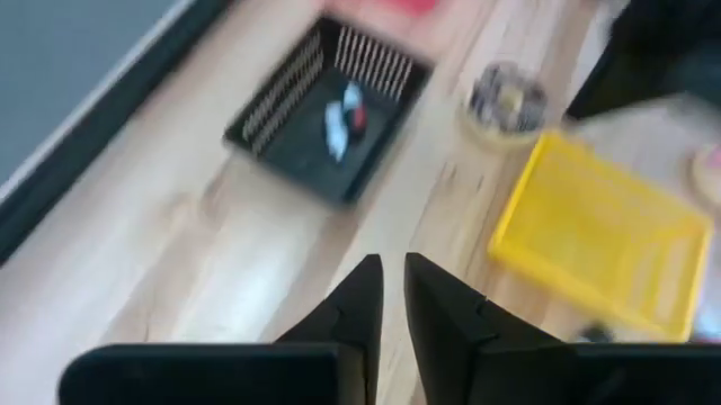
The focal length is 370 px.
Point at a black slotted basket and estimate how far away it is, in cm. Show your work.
Position in the image: (339, 56)
Edge pixels: (285, 176), (370, 34)
Apparent size = √((370 - 285)² + (176 - 34)²) = 165 px
Physical size ≈ 14.7 cm
Depth = focal length × physical size / apparent size = 370 × 14.7 / 165 = 33.0 cm
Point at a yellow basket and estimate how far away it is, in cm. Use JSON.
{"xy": [597, 235], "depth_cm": 34.2}
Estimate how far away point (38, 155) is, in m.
0.293
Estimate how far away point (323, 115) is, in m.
0.347
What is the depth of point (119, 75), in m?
0.324
